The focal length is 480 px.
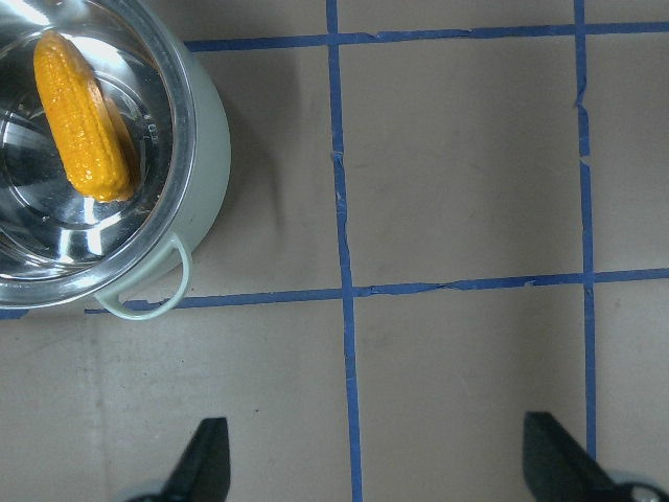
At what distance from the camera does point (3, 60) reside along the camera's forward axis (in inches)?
15.36

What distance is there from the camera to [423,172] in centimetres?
45.8

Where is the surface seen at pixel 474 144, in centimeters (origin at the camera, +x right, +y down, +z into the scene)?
(12.6, -9.7, 45.8)

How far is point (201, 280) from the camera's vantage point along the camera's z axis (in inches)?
17.95

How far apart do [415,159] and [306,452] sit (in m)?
0.301

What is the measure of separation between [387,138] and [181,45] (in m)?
0.198

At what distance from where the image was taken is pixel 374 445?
0.471 meters

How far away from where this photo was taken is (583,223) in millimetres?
466

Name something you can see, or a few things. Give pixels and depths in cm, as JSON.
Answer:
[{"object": "corn", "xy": [84, 120], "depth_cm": 36.7}]

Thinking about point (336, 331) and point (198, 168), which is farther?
point (336, 331)

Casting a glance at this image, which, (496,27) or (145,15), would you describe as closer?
(145,15)

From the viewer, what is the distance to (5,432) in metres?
0.456

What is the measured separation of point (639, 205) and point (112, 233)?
1.615ft

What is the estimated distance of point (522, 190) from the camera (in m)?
0.462

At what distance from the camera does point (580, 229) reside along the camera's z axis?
18.37 inches

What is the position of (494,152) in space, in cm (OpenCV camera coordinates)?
(14.6, -9.1, 45.9)

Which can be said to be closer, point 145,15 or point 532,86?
point 145,15

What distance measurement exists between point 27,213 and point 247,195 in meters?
0.187
